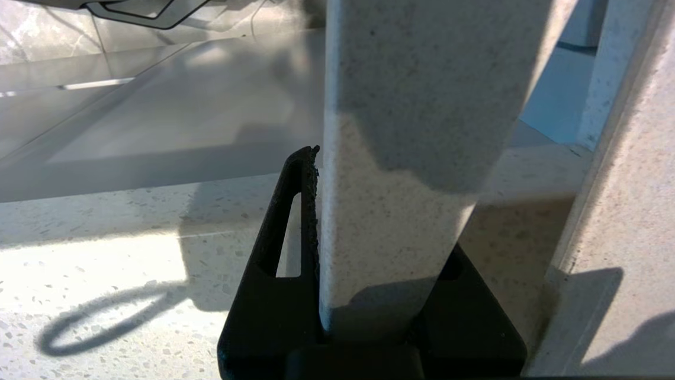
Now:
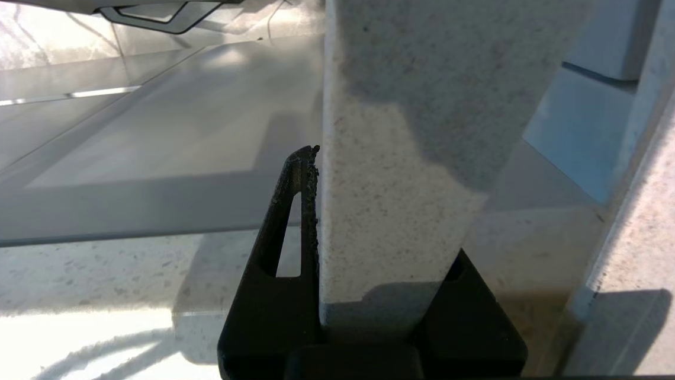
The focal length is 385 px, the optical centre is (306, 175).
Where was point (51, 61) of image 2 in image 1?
[29, 59]
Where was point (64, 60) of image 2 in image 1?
[43, 57]
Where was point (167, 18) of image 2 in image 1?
[154, 14]
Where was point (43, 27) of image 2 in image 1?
[21, 24]
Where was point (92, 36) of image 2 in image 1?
[73, 33]
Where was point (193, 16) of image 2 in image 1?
[181, 12]
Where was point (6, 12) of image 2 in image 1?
out of view
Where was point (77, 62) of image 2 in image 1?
[57, 59]
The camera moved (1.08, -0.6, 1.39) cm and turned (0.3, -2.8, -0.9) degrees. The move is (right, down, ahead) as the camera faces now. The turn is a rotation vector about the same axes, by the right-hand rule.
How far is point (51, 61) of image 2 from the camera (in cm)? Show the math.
Match in image 1: (29, 59)
Lens distortion: small
With the camera's turn undone = (29, 59) rotated by (-0.3, 2.8, 0.9) degrees = (59, 61)
Disparity in x = 59 - 51 = 8 px, too small to triangulate
Estimated depth ≈ 93.1 cm
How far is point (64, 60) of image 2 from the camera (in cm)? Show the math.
Match in image 1: (43, 57)
Lens distortion: small
With the camera's turn undone = (43, 57) rotated by (-0.3, 2.8, 0.9) degrees = (72, 59)
Disparity in x = 72 - 64 = 8 px, too small to triangulate
Estimated depth ≈ 93.3 cm
